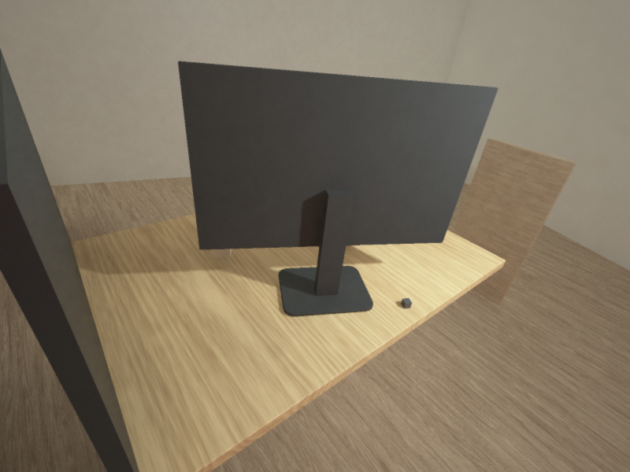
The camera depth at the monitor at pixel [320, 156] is 0.633 m.
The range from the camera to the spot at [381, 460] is 1.350 m.
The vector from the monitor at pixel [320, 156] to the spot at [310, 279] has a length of 0.341 m.
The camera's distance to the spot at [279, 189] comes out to 0.654 m.
